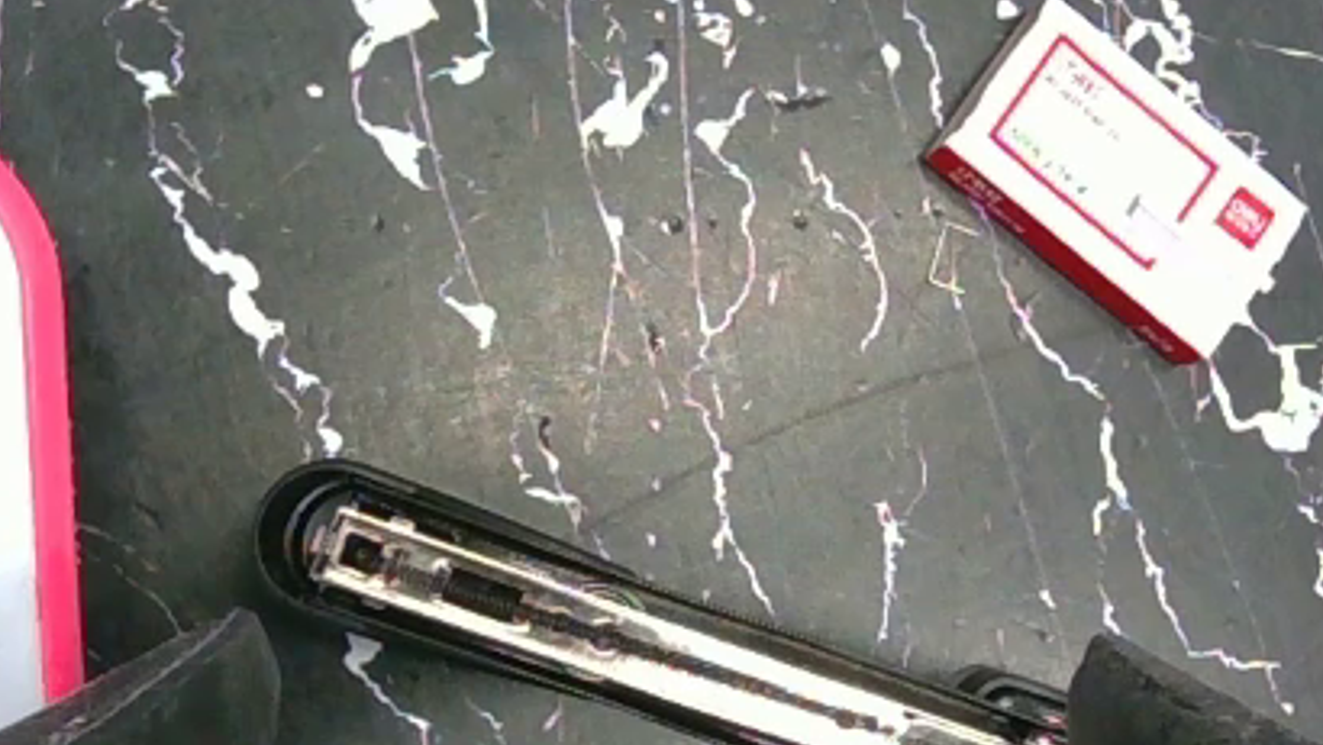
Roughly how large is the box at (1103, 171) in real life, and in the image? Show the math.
Actual size ~ 6.8 cm
Edges: (988, 76), (1250, 294)
Size in the image = sqrt((1250 - 988)**2 + (294 - 76)**2) = 341 px
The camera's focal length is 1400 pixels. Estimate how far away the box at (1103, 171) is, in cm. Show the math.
Distance from the camera = focal length * actual size / size in the image = 1400 * 6.8 / 341 = 27.9 cm
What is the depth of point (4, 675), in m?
0.20
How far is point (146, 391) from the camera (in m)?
0.25
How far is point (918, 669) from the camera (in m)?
0.28
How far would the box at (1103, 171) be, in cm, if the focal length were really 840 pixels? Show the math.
Distance from the camera = focal length * actual size / size in the image = 840 * 6.8 / 341 = 16.8 cm
